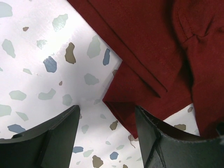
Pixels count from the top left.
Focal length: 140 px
Distance the end effector must still advance to come level with the maroon cloth at (147, 52)? Report lengths in inches. Roughly is fine.
Answer:
1 in
Relative to where the hand is now, is the maroon cloth at (147, 52) left or right?
Answer:
right
